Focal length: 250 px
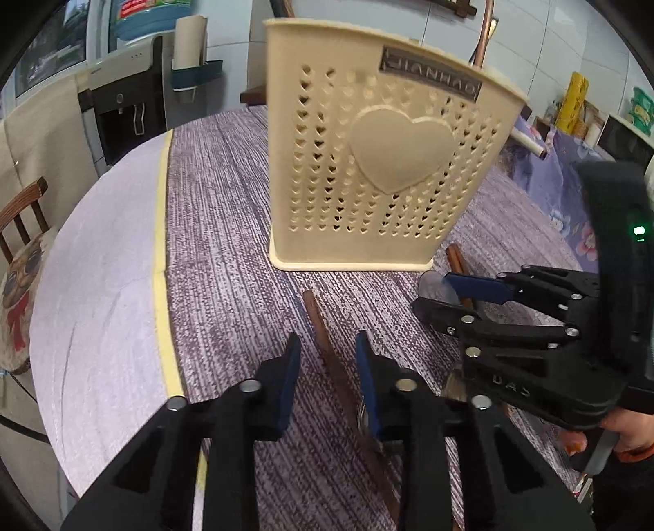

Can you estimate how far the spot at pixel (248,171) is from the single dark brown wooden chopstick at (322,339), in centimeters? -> 21.1
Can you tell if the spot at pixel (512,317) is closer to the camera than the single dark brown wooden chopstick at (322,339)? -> nope
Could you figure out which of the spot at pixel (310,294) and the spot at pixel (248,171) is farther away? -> spot at pixel (248,171)
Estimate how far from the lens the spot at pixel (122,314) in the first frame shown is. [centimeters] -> 13.1
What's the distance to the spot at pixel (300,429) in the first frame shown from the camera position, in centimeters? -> 11.1
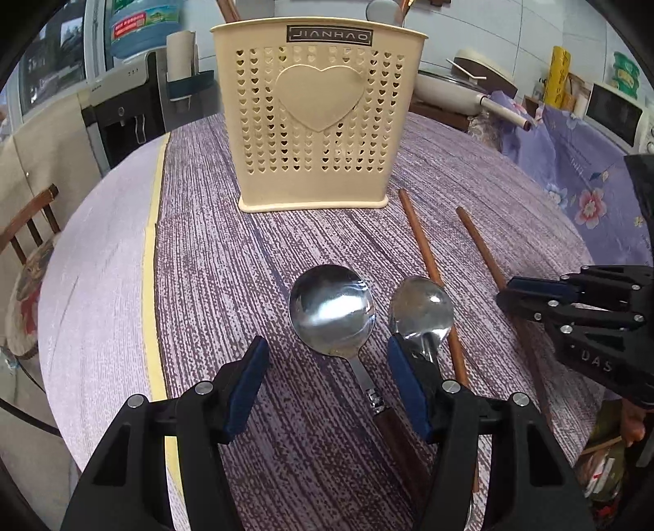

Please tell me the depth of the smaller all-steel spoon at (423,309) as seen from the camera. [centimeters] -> 12.7
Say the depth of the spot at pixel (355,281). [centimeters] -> 12.8
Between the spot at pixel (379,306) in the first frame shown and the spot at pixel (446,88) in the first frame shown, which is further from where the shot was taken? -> spot at pixel (379,306) in the first frame shown
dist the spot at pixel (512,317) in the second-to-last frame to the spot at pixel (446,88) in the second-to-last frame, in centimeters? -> 19.0
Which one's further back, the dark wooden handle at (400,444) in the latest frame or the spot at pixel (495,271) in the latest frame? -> spot at pixel (495,271) in the latest frame
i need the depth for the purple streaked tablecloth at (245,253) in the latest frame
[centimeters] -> 16.8
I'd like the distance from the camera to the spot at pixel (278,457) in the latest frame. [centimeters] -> 8.9
